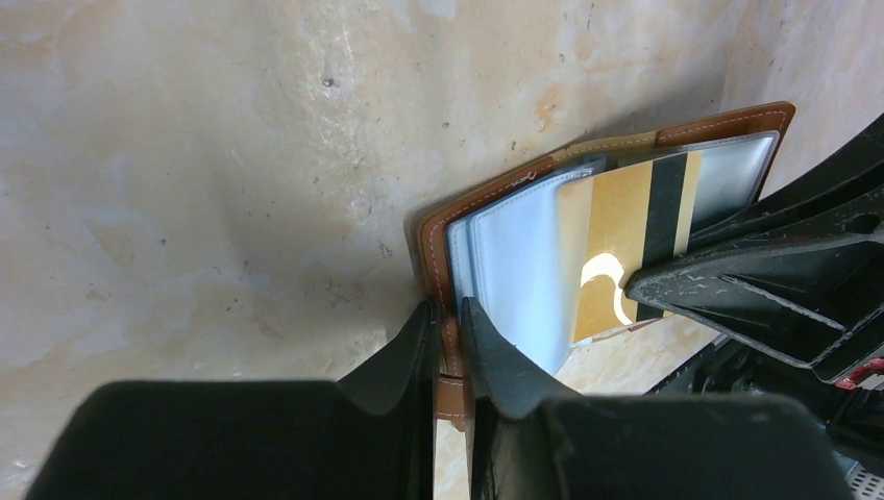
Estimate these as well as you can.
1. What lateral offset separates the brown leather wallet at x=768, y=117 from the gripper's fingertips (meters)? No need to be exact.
right 0.12 m
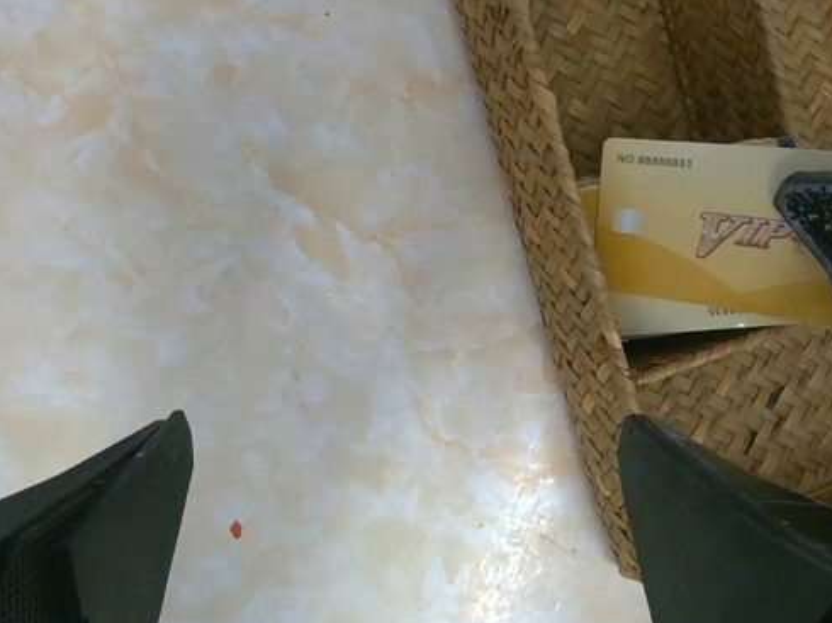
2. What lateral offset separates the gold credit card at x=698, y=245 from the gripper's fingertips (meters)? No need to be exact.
right 0.10 m
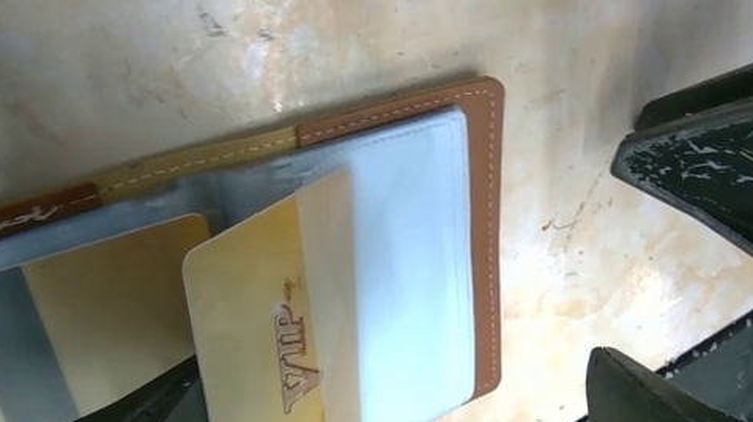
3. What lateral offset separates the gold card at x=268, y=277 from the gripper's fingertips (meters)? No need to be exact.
left 0.03 m
